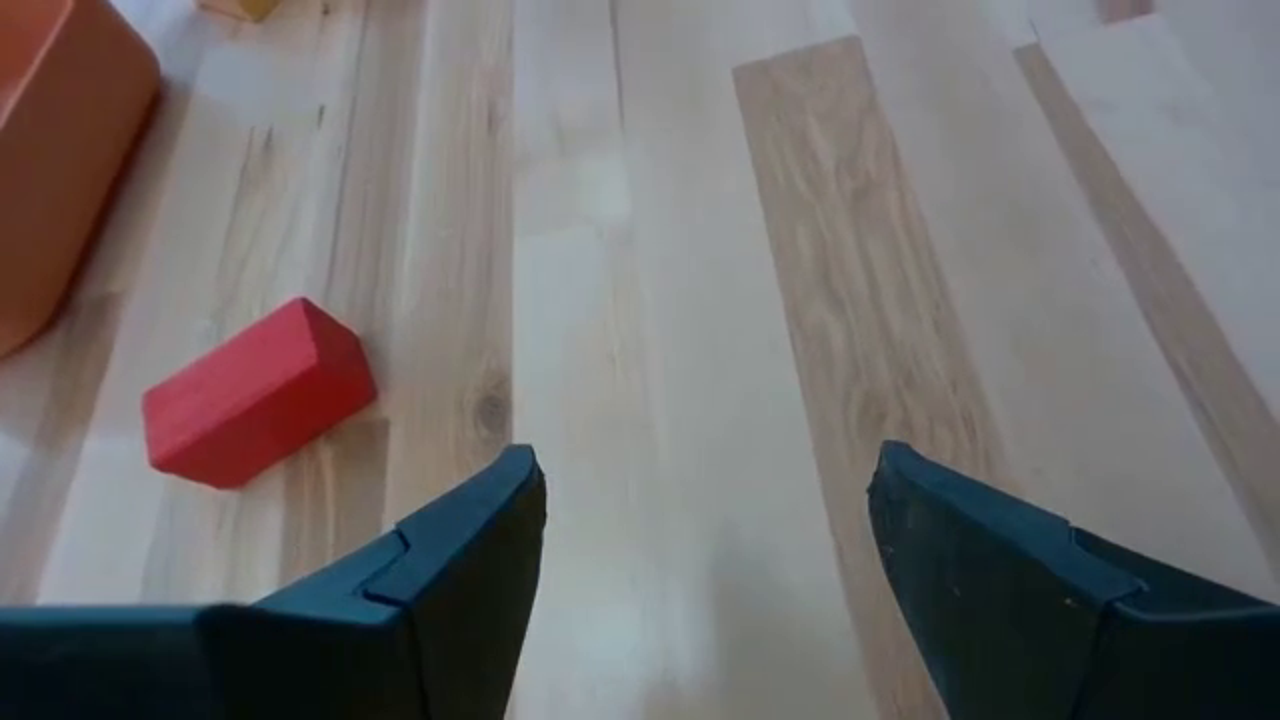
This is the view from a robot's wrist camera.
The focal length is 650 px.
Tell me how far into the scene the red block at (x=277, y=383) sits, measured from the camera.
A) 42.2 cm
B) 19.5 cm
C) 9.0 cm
B) 19.5 cm

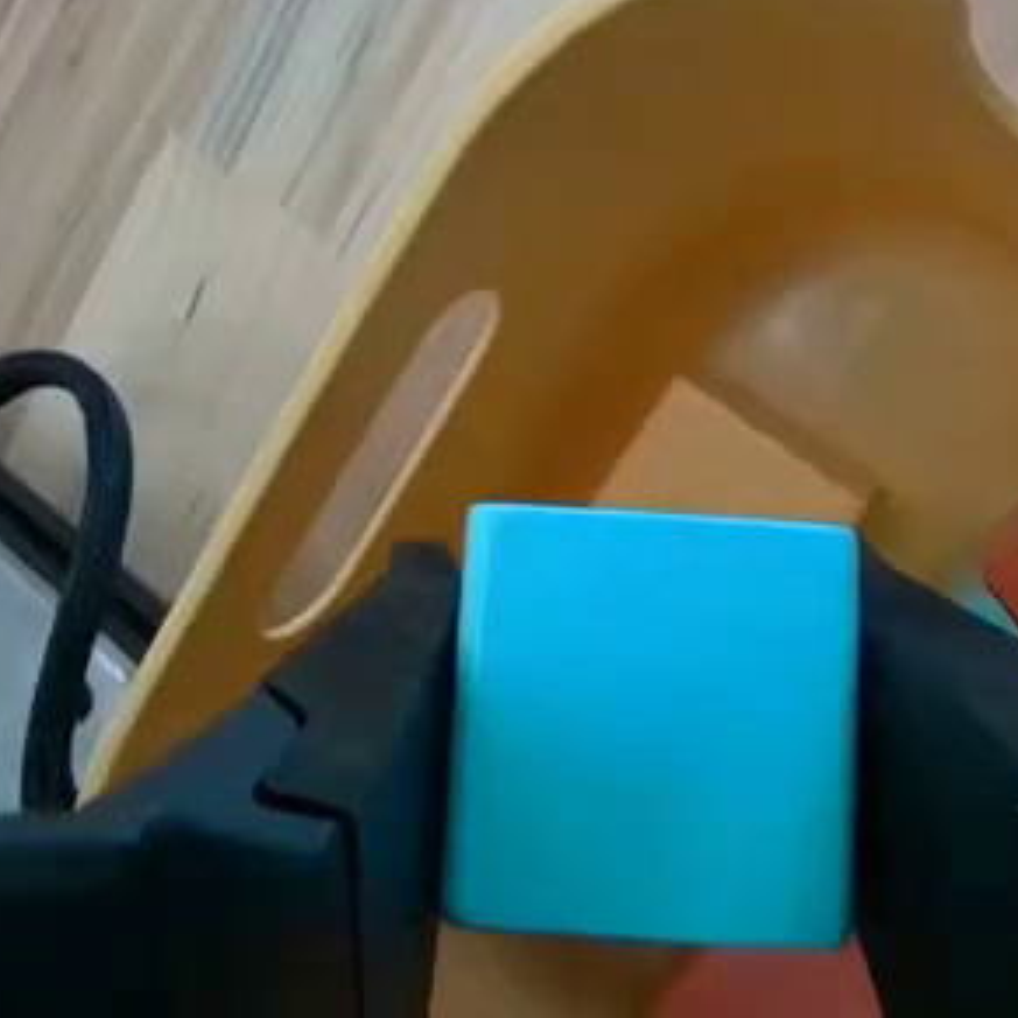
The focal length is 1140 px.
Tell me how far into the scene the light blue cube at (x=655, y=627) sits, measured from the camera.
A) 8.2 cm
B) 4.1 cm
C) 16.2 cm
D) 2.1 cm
A) 8.2 cm

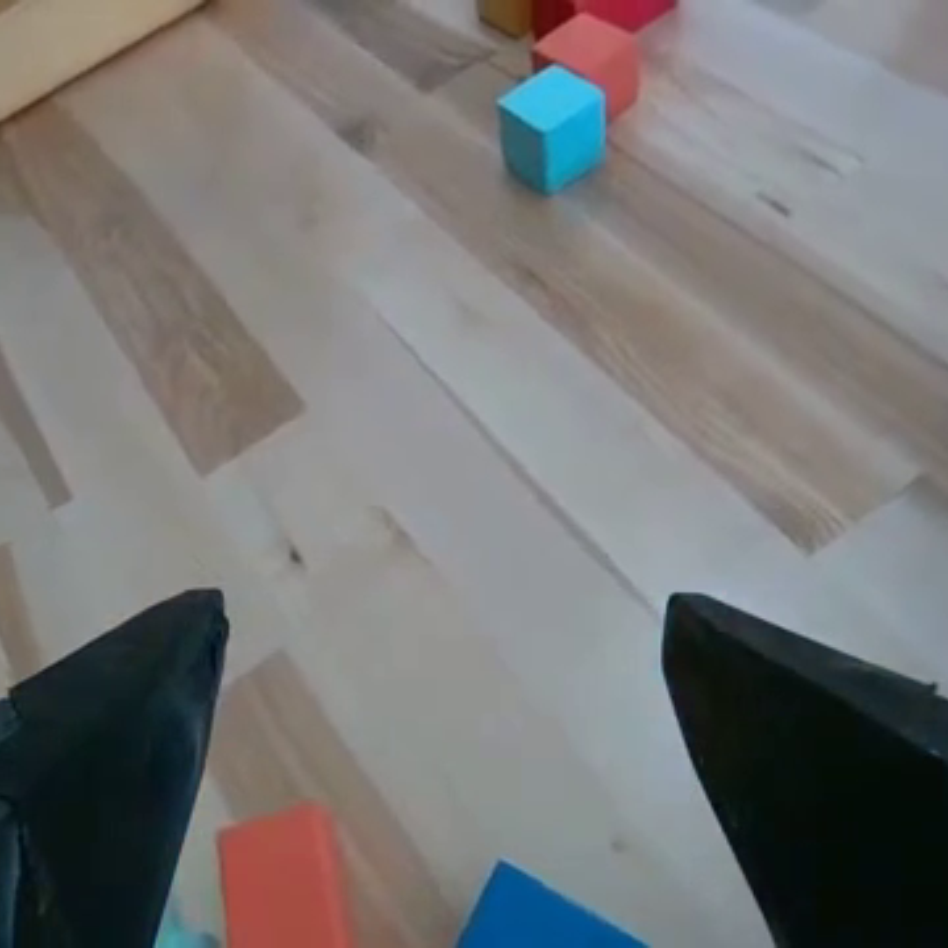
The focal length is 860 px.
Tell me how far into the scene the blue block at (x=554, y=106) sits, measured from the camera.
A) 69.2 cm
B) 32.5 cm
B) 32.5 cm

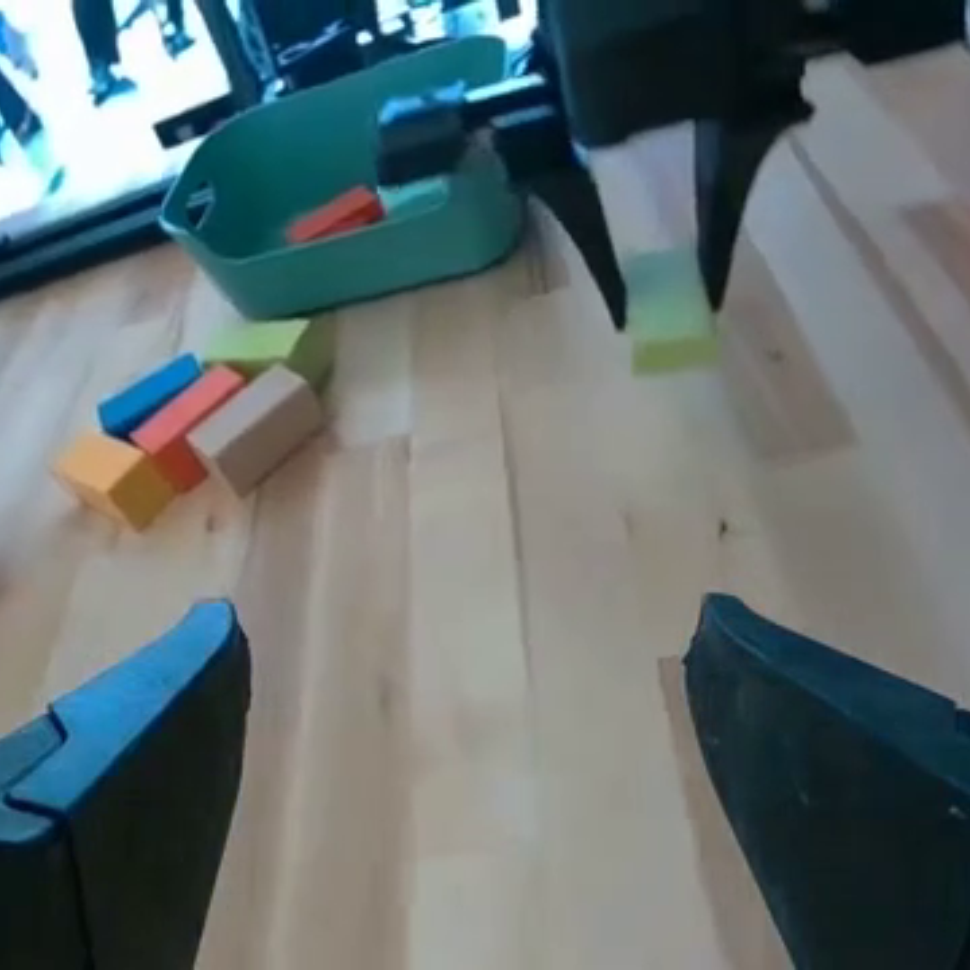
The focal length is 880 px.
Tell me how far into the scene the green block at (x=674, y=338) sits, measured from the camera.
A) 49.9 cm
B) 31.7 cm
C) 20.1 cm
B) 31.7 cm

